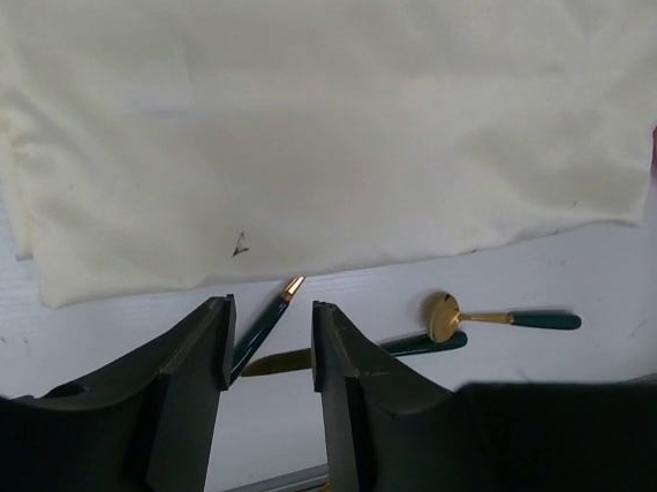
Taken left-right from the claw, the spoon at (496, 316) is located 19 cm right.
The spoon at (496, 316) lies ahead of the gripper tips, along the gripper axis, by 13 cm.
